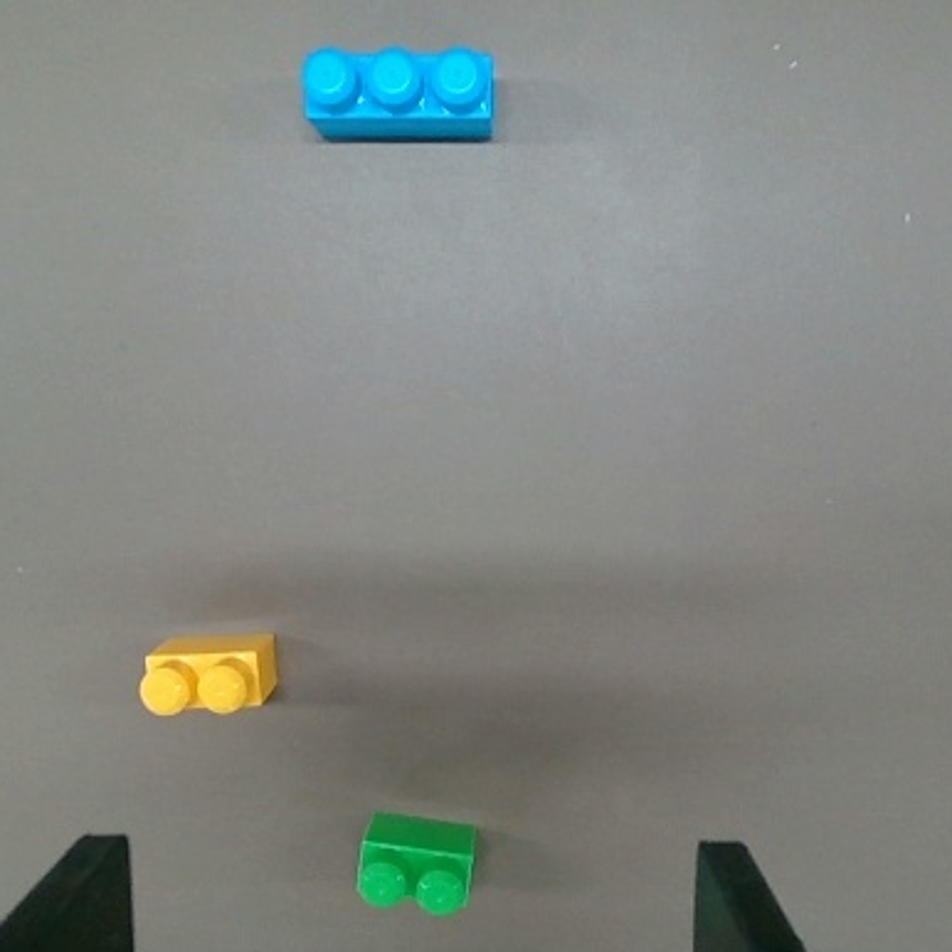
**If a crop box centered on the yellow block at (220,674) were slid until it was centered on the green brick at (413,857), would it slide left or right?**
Right

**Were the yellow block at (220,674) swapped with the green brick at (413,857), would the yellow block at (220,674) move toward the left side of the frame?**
No

